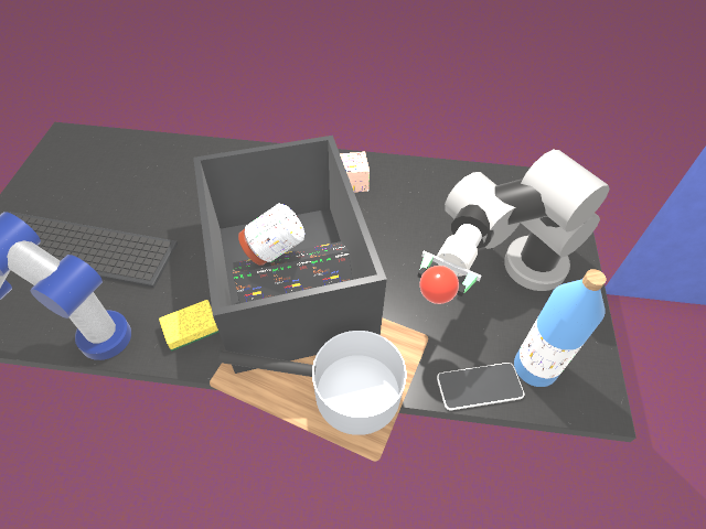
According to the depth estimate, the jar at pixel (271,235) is 36.6in from the camera.
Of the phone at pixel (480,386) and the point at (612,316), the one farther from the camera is the point at (612,316).
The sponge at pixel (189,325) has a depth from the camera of 41.5in.
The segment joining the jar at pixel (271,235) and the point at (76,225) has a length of 23.6in.
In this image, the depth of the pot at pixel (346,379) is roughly 40.0in.
